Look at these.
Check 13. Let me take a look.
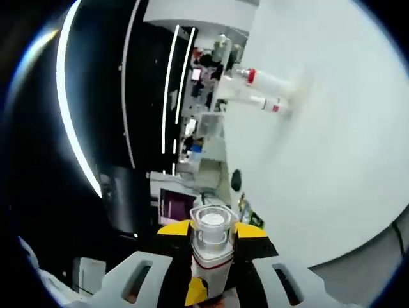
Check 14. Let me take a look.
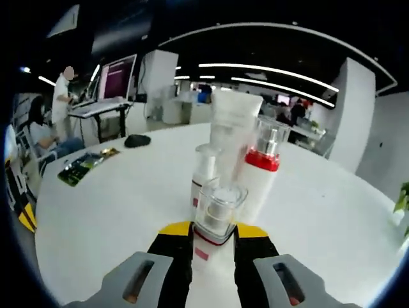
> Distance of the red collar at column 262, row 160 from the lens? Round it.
13 centimeters.
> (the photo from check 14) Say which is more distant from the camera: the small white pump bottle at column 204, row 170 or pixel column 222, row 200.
The small white pump bottle at column 204, row 170.
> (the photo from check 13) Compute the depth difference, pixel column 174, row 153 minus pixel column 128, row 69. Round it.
315 centimeters.
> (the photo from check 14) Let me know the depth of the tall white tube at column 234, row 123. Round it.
15 centimeters.
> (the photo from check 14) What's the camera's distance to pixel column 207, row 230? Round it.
9 centimeters.
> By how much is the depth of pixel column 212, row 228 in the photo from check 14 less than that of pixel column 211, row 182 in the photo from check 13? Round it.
369 centimeters.
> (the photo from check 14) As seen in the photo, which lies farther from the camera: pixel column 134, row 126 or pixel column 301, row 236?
Pixel column 134, row 126.
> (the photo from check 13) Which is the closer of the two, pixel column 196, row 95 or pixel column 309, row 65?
Pixel column 309, row 65.
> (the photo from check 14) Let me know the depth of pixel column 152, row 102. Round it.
357 centimeters.
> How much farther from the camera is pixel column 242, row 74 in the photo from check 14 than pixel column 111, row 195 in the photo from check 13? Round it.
304 centimeters.
